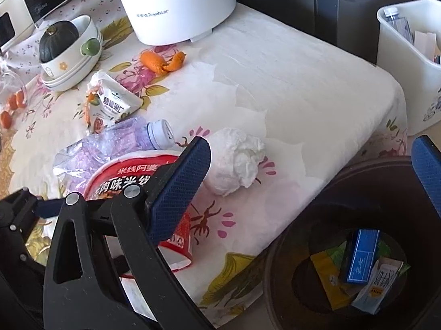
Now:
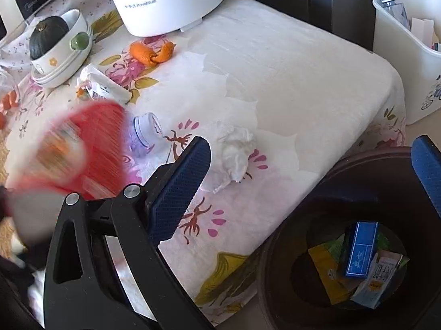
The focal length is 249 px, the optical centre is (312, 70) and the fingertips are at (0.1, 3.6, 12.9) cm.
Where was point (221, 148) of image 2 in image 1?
[233, 156]
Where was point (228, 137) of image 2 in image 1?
[240, 145]
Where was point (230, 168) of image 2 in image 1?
[241, 174]
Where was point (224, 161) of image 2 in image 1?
[235, 167]
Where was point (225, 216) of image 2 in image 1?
[234, 218]
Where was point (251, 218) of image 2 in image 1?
[260, 221]
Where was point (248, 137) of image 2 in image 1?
[259, 146]
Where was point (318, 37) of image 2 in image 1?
[324, 50]
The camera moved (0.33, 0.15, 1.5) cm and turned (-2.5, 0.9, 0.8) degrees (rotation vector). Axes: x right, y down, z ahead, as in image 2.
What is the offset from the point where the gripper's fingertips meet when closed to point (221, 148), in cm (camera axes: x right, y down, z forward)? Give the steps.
In image 1: (233, 156)
Lens distortion: too large to triangulate
Depth: about 18.0 cm
Right of the camera: about -7.2 cm
Down from the camera: about 6.2 cm
From the fingertips = (right, down, depth) - fingertips = (-7.2, 6.2, 18.0) - (0.1, 3.6, 12.9) = (-7.3, 2.6, 5.1) cm
Is that point where the fingertips would close? no
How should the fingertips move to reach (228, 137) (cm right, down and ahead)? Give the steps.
In image 1: (240, 145)
Lens distortion: small
With the camera's turn undone = (240, 145) rotated by (2.5, -0.9, -0.8) degrees = (238, 135)
Parallax in x = 238 - 228 = 10 px
Pixels from centre = 238 - 312 = -74 px
Depth = (focal length * move right - pixels from centre * move ahead) / parallax = (249 * 0.33 - (-74) * 1.5) / 10 = (82.17 - (-111)) / 10 = 193.17 / 10 = 19.3 cm
Right of the camera: about -7.0 cm
Down from the camera: about 5.6 cm
From the fingertips = (right, down, depth) - fingertips = (-7.0, 5.6, 19.3) - (0.1, 3.6, 12.9) = (-7.1, 2.0, 6.4) cm
Is that point where the fingertips would close? no
